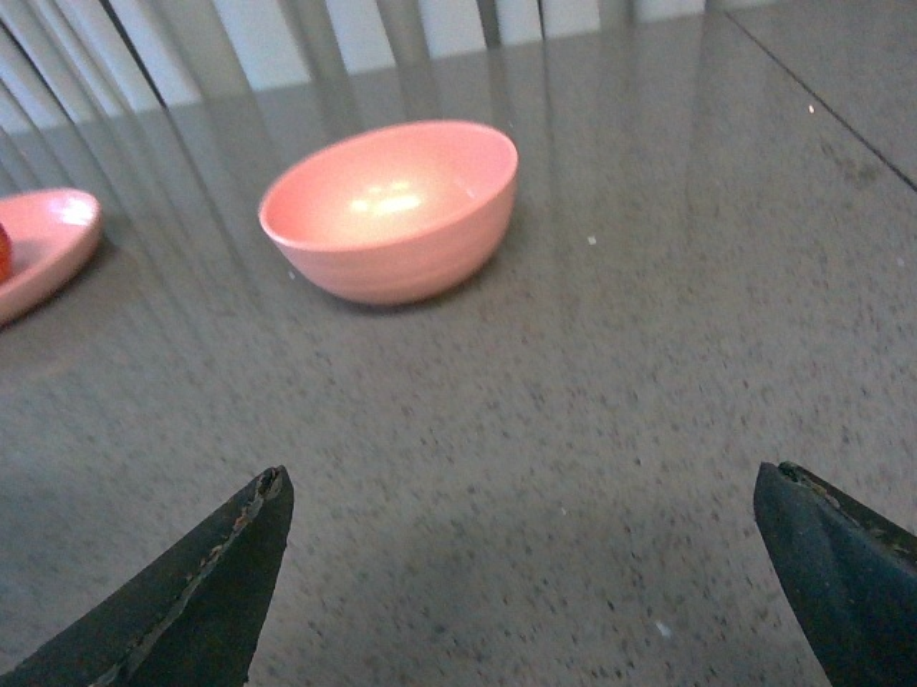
Aligning the TCP with the bowl at [387, 218] requires a shift to the left.
Only counting the approach direction, the bowl at [387, 218] is forward of the fingertip plane by 27.3 cm.
